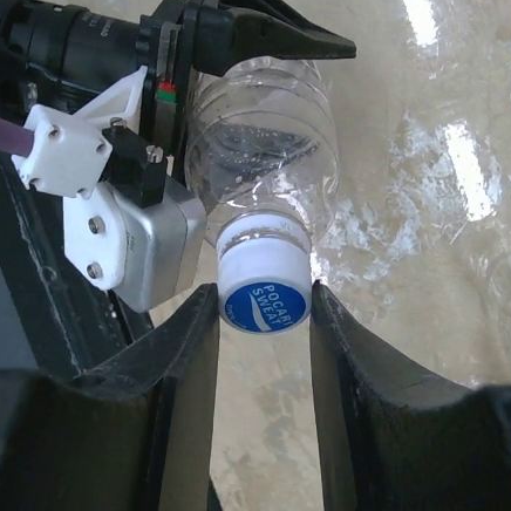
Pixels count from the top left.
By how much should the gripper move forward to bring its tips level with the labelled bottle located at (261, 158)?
58 millimetres.
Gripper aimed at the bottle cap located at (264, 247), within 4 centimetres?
Yes.
